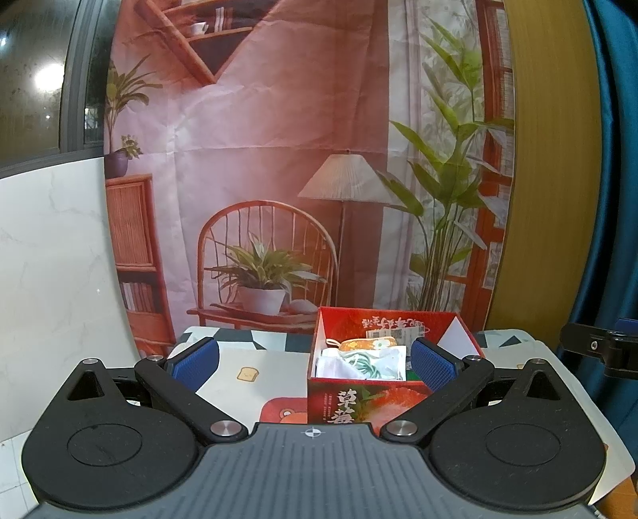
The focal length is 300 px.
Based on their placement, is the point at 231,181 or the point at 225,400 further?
the point at 231,181

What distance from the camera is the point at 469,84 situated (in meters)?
0.612

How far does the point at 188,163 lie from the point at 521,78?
970mm

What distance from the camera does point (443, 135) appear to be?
677mm

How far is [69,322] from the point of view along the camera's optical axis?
0.869m

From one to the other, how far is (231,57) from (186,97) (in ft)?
0.535

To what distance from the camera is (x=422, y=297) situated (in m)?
0.850

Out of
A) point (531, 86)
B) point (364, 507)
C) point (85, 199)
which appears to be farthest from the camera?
point (85, 199)

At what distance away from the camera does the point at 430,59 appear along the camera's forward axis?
0.597 metres

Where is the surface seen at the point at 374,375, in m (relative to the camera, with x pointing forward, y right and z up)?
(0.463, 0.094, -0.180)

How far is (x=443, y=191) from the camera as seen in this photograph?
73.1 centimetres

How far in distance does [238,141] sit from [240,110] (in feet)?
0.269

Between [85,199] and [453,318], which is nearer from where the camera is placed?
[453,318]

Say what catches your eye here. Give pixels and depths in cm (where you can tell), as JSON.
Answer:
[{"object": "patterned tablecloth", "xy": [259, 359], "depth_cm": 67.7}, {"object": "red strawberry-print box", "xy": [359, 403], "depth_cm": 42.8}, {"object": "printed backdrop", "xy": [279, 160], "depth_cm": 72.1}, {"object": "white marble wall", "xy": [52, 280]}]

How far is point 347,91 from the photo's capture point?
2.127 feet

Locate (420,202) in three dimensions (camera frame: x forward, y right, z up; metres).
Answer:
(0.748, 0.273, 0.169)

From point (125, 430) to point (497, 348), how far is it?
86.1cm

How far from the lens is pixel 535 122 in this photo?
0.573 m
